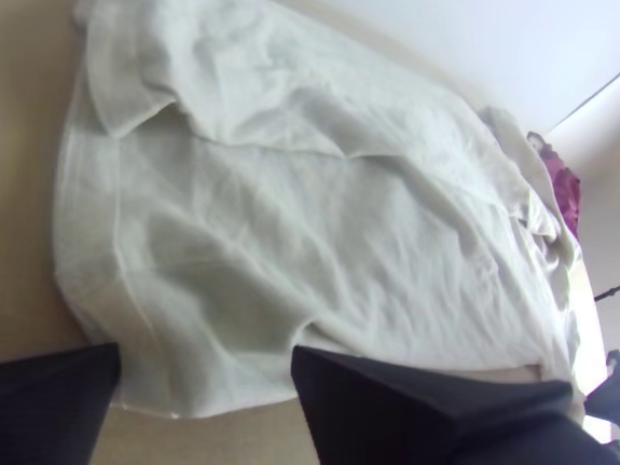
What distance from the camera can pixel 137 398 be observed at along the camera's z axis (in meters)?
0.100

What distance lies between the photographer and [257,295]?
0.129m

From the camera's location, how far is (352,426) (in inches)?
2.92

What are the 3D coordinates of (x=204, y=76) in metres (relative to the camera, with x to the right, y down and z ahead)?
(-0.042, -0.069, 0.147)

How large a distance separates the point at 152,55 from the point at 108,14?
0.042 meters

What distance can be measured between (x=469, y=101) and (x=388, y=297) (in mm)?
460

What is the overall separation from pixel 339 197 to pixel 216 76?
90 millimetres

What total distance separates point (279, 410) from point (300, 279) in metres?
0.053

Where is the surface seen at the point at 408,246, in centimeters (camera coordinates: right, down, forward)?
(6.0, 0.8, 22.0)

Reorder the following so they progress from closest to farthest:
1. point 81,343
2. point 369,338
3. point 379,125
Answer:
point 81,343, point 369,338, point 379,125

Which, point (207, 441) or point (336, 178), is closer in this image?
point (207, 441)

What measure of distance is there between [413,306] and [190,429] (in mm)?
140

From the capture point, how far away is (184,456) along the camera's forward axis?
0.337ft

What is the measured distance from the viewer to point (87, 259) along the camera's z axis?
0.105 meters

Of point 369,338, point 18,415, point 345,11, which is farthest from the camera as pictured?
point 345,11

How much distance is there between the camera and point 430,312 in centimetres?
21.4

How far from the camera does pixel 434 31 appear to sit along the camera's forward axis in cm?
58.2

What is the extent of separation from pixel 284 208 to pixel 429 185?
136 millimetres

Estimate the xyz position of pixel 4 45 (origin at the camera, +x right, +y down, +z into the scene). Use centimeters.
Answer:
(-14.3, -10.1, 12.3)

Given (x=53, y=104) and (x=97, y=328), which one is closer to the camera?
(x=97, y=328)

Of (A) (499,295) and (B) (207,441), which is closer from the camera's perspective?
(B) (207,441)

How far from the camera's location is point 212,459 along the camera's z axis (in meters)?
0.108

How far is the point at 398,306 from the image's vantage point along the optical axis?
19.6cm
